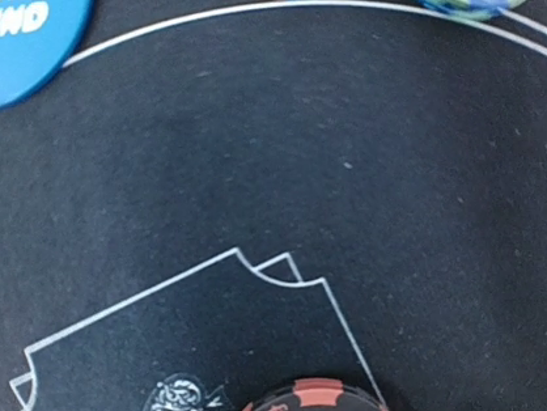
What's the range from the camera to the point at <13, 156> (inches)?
It's roughly 3.6 in from the lens.

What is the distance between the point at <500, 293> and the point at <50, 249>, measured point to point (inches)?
4.2 in or so.

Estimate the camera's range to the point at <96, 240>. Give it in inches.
Estimated at 3.7 in.

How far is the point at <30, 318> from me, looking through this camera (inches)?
That's 3.6 in.

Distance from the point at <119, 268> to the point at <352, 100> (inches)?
Best guess: 2.5 in.

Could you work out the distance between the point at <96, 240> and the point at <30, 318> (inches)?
Straight line: 1.0 in.

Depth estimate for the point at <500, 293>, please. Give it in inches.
Approximately 3.8 in.

